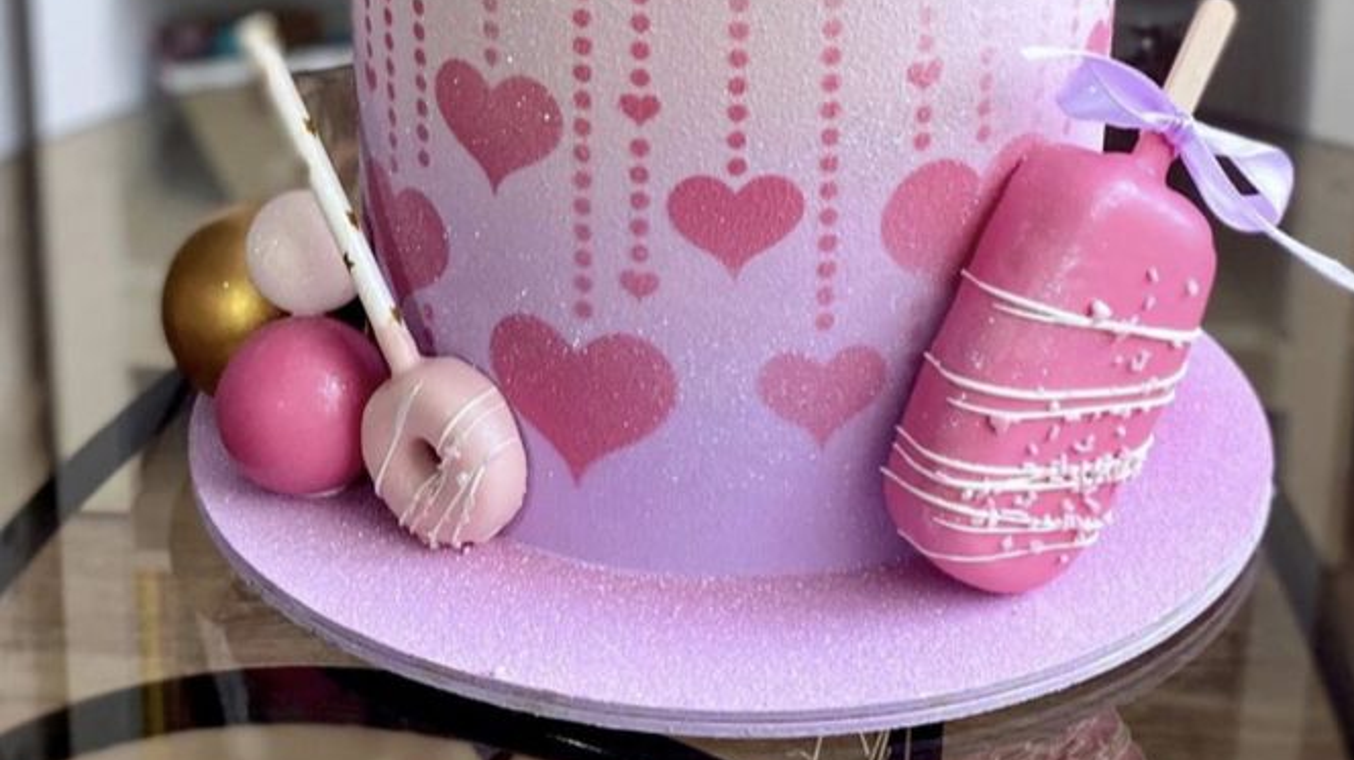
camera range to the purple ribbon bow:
71.6 centimetres
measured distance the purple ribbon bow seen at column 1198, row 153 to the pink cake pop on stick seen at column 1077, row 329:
4.9 centimetres
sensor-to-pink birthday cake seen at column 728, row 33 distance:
68.0 centimetres
